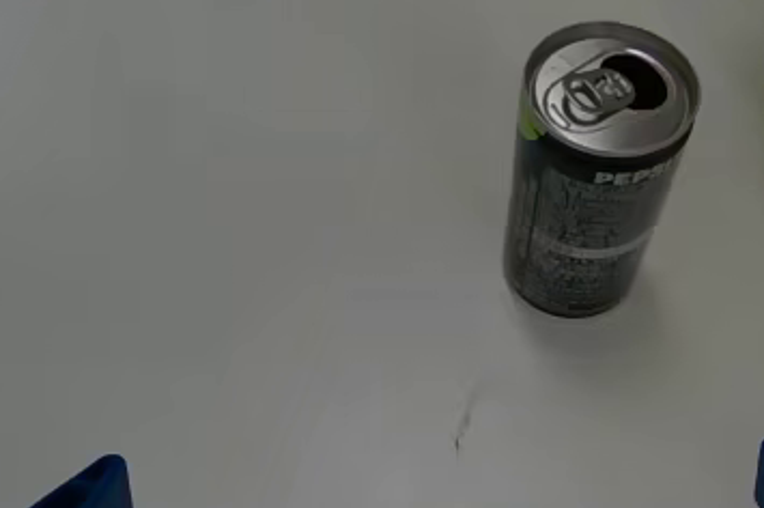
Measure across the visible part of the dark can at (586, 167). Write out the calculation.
Real size: about 4.7 cm
Opposite edges: (518, 145), (665, 194)
Size in the image = sqrt((665 - 518)^2 + (194 - 145)^2) = 155 px
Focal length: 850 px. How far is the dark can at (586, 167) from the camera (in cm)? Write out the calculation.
Distance from the camera = focal length * real size / size in the image = 850 * 4.7 / 155 = 25.8 cm
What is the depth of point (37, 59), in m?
0.38
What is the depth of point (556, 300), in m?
0.31
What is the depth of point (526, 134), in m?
0.25
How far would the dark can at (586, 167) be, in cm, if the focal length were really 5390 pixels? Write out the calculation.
Distance from the camera = focal length * real size / size in the image = 5390 * 4.7 / 155 = 163.4 cm
